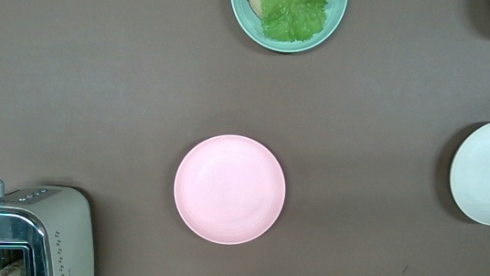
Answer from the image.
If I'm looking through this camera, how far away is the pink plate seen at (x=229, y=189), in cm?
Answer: 66 centimeters.
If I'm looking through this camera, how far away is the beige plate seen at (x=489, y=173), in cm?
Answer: 65 centimeters.
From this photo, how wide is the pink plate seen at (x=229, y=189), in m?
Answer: 0.20 meters.
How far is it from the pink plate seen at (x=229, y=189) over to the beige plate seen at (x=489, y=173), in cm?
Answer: 48 centimeters.
